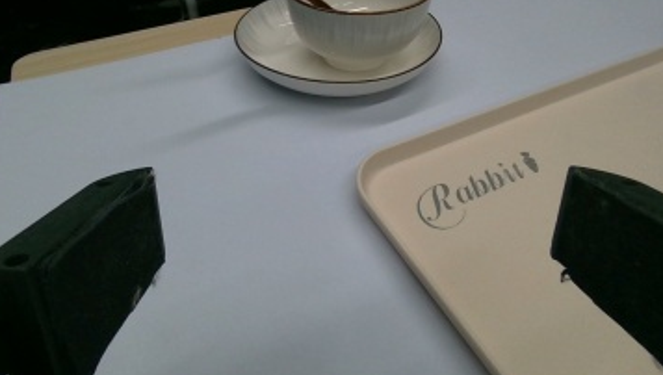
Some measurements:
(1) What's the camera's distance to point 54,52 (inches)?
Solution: ~16.8 in.
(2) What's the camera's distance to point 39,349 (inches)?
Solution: ~2.3 in.
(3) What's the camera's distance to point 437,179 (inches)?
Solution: ~10.4 in.
